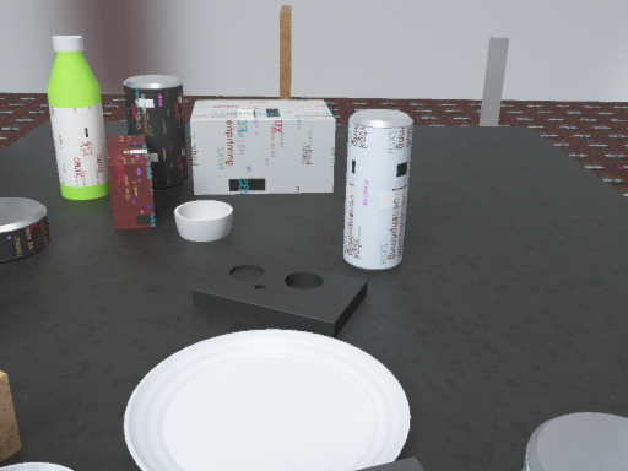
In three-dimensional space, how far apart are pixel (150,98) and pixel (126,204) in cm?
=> 14.3
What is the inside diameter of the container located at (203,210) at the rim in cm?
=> 5.0
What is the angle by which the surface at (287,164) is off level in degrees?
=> 90
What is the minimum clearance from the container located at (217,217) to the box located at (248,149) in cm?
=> 7.9
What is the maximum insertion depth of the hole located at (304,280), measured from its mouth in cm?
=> 1.1
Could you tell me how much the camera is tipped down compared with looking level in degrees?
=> 23
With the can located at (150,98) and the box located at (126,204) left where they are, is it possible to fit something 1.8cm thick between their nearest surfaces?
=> No.
